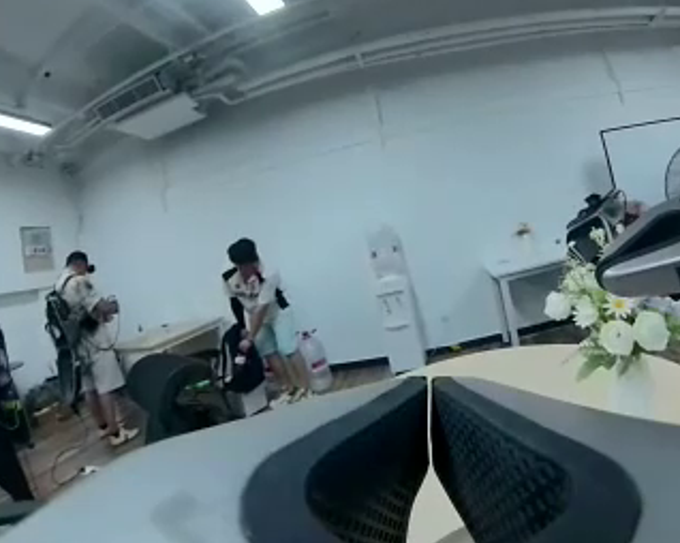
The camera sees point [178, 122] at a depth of 3.021 metres.
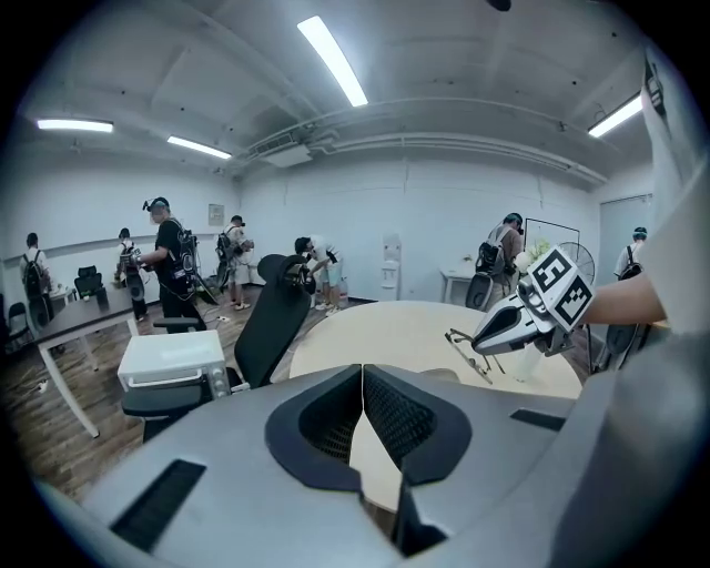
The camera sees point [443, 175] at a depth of 2.232 metres.
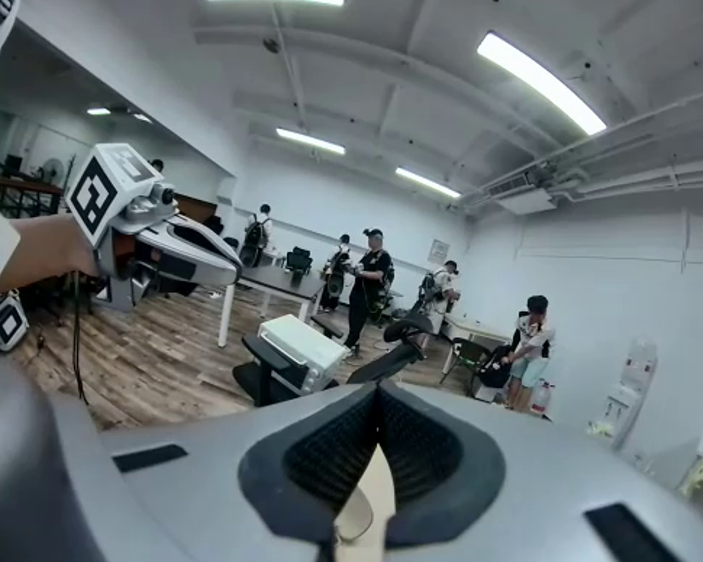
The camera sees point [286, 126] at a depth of 3.291 metres.
